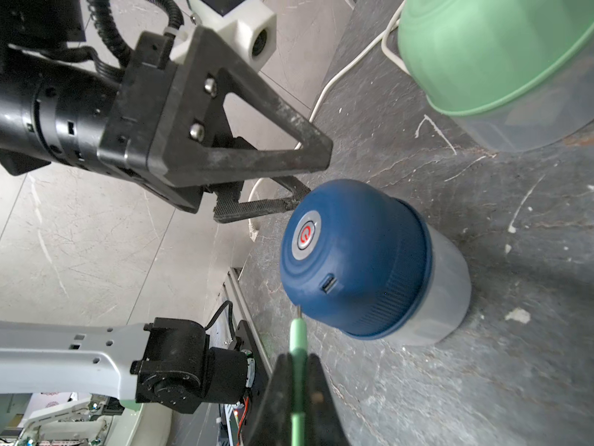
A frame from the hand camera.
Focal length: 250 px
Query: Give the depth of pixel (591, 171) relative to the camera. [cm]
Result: about 13.6 cm
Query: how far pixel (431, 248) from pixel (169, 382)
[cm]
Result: about 30.1 cm
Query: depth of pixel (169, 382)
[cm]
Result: about 28.1 cm
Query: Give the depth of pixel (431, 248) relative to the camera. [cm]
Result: about 14.2 cm
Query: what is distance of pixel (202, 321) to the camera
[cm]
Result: about 66.0 cm
